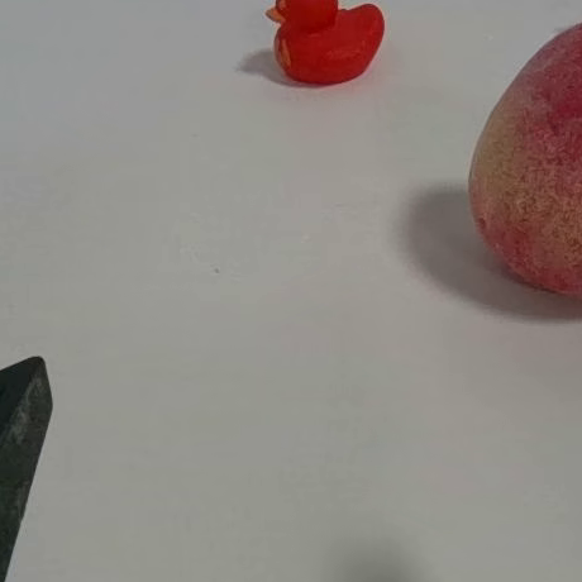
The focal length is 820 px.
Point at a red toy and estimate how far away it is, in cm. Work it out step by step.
Location: (328, 38)
Endpoints: (274, 7), (369, 62)
Apparent span = √((369 − 274)² + (62 − 7)²) = 110 px
Actual span ≈ 4.8 cm
Distance from the camera = focal length × actual span ÷ apparent span = 820 × 4.8 ÷ 110 = 35.8 cm
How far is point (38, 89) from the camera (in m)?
0.393
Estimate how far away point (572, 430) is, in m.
0.227
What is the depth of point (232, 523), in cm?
21.6
